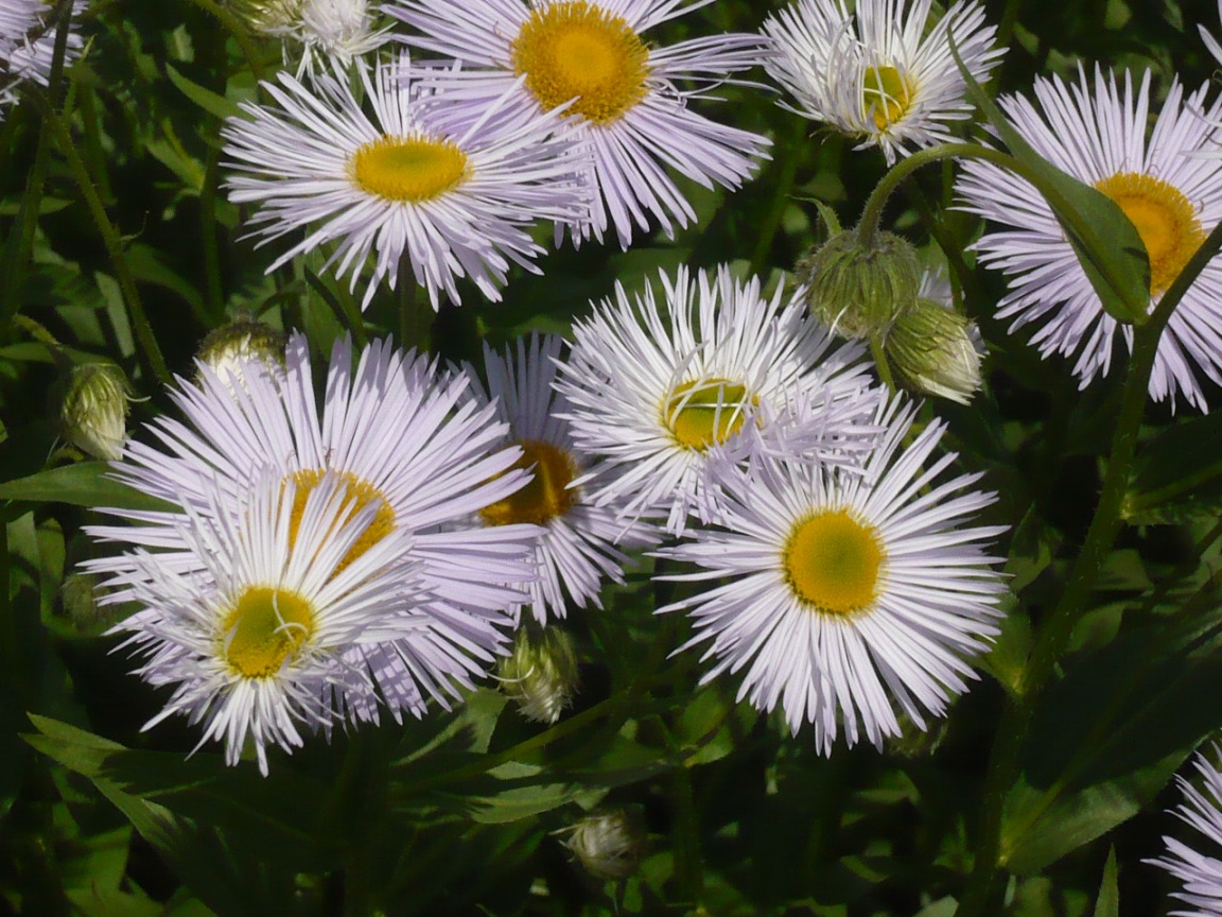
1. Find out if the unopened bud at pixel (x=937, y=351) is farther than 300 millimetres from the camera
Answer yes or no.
no
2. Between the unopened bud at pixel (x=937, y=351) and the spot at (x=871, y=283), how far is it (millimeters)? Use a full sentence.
The vector from the spot at (x=871, y=283) to the unopened bud at pixel (x=937, y=351) has a length of 21 millimetres.
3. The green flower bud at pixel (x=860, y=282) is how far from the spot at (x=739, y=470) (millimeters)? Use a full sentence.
In the real scene, the spot at (x=739, y=470) and the green flower bud at pixel (x=860, y=282) are separated by 25 millimetres, point to point.
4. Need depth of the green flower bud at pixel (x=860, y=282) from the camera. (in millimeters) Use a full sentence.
The range from the camera to the green flower bud at pixel (x=860, y=282) is 213 millimetres.
